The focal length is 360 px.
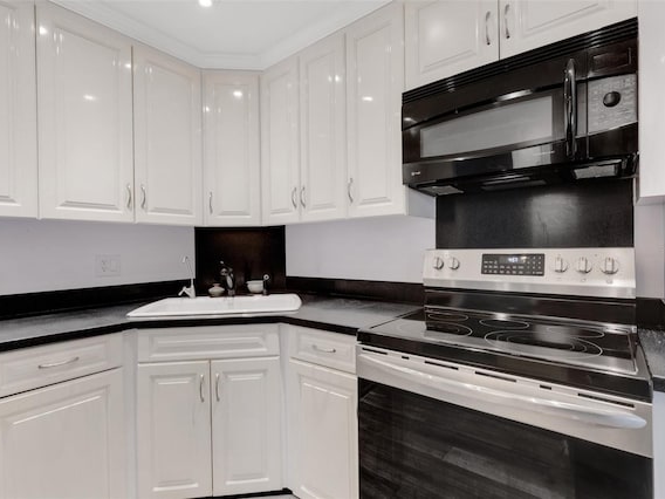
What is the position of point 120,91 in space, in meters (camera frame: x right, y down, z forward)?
(-1.06, -0.78, 1.79)

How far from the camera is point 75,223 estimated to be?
1.92 m

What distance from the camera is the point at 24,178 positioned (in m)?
1.50

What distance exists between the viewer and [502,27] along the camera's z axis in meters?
1.34

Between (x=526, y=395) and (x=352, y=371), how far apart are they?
66 cm

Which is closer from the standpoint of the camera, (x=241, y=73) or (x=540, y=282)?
(x=540, y=282)

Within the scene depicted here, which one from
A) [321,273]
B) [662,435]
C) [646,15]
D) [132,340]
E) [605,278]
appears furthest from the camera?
[321,273]

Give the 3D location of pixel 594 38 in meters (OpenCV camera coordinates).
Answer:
(0.82, -0.66, 1.15)

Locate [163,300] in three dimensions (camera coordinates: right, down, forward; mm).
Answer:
(-996, 299, 2122)

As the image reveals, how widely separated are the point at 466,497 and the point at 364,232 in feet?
4.45

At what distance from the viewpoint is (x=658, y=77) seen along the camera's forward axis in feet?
3.35

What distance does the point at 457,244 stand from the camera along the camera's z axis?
1.77 metres

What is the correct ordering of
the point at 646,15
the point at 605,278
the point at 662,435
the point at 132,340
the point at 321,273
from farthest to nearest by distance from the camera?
the point at 321,273 > the point at 132,340 > the point at 605,278 > the point at 646,15 > the point at 662,435

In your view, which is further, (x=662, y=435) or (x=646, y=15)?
(x=646, y=15)

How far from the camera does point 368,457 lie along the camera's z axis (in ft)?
4.36

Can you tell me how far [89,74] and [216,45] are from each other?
26.8 inches

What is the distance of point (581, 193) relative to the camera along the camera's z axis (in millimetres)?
1460

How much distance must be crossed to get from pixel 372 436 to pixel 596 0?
63.5 inches

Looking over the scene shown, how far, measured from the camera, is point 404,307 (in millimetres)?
1860

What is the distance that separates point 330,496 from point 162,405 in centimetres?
84

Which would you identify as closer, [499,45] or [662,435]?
[662,435]

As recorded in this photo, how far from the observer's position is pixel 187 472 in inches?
65.4

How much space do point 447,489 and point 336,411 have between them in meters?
0.52
